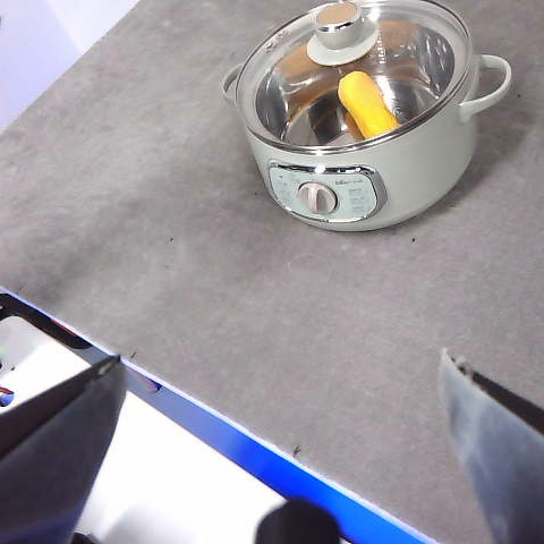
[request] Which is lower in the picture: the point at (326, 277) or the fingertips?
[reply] the fingertips
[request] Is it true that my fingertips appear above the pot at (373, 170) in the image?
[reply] no
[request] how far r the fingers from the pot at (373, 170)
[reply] 35.7 centimeters
